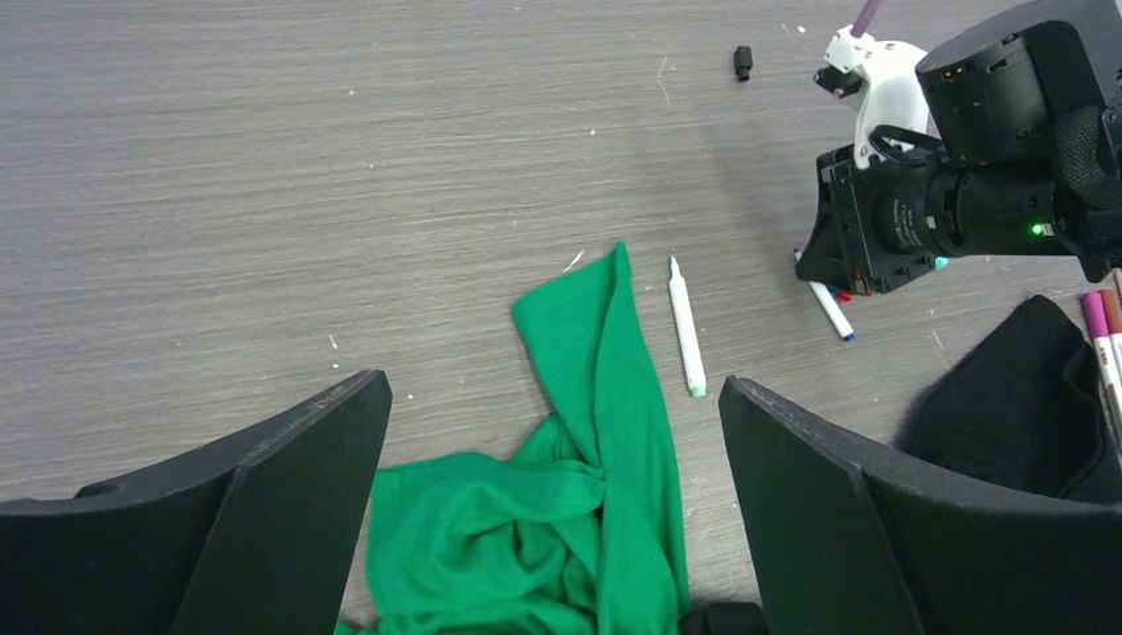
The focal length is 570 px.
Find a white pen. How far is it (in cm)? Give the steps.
Position in the image: (679, 298)
Endpoints: (672, 257), (699, 396)
Apparent size = √((699 - 672)² + (396 - 257)²) = 142 px
Real size ≈ 11.1 cm
Distance from the camera = focal length × real size / apparent size = 570 × 11.1 / 142 = 44.6 cm
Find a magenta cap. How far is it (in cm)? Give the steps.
Position in the image: (1092, 300)
Endpoints: (1089, 292), (1100, 336)
Apparent size = √((1100 - 1089)² + (336 - 292)²) = 45 px
Real size ≈ 3.9 cm
Distance from the camera = focal length × real size / apparent size = 570 × 3.9 / 45 = 49.4 cm
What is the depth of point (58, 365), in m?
0.37
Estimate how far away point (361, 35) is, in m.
0.48
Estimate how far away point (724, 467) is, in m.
0.41
